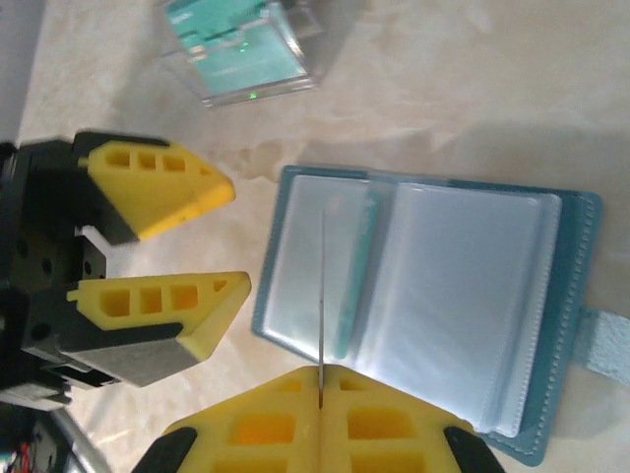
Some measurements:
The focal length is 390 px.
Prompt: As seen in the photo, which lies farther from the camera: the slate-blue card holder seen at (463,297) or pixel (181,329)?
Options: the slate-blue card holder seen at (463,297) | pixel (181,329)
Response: the slate-blue card holder seen at (463,297)

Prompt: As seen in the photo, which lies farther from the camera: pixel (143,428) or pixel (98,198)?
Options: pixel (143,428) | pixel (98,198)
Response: pixel (143,428)

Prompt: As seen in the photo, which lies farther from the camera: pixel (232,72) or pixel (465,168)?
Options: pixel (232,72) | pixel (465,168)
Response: pixel (232,72)

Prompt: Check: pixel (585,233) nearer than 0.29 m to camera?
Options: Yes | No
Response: Yes

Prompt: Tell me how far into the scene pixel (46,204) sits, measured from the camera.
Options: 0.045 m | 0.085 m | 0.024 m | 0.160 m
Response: 0.160 m

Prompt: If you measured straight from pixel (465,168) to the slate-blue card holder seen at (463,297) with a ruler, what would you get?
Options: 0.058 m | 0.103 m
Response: 0.058 m

